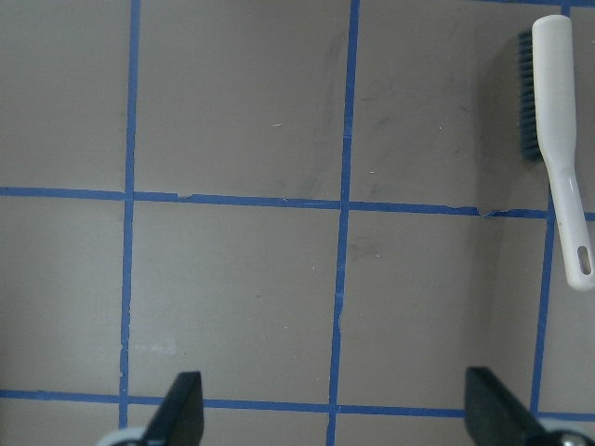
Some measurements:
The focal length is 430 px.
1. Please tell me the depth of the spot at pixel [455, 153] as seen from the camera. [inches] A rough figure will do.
19 in
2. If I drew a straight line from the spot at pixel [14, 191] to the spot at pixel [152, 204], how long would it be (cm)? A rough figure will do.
16 cm
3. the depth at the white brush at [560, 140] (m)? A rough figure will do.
0.44 m
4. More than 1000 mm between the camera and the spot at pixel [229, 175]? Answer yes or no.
no
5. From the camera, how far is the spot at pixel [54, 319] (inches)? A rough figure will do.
20 in
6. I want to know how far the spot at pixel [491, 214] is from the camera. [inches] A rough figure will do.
19 in
